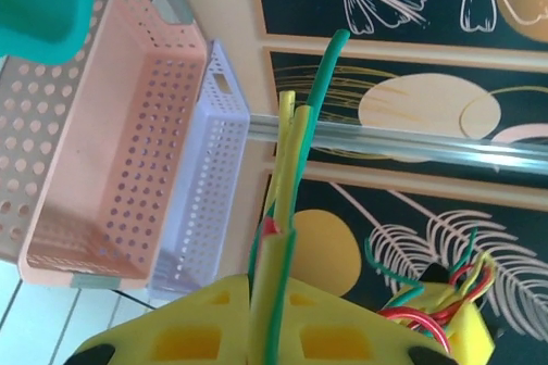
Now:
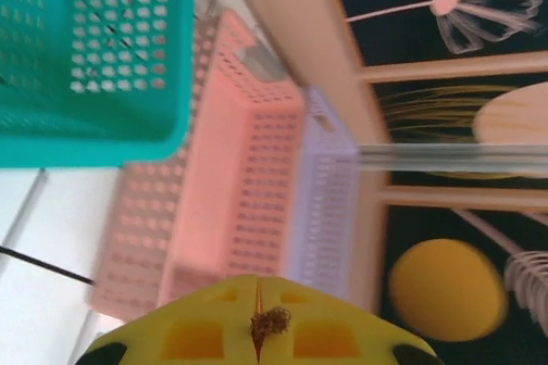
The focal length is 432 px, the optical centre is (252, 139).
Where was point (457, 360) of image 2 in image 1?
hidden
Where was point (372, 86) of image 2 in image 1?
[271, 55]
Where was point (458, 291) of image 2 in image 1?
[325, 257]
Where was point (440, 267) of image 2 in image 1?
[312, 235]
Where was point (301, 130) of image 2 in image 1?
[200, 83]
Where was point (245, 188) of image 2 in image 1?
[135, 134]
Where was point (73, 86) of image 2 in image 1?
out of view
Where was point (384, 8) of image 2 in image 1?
out of view
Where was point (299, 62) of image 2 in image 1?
[204, 18]
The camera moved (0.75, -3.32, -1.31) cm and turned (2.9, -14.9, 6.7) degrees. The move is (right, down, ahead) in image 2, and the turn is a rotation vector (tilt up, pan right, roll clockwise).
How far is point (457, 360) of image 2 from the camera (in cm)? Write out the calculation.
In image 1: hidden, so can't triangulate
Depth ≈ 69.9 cm
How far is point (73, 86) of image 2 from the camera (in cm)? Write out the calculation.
In image 1: out of view, so can't triangulate
Depth ≈ 32.3 cm
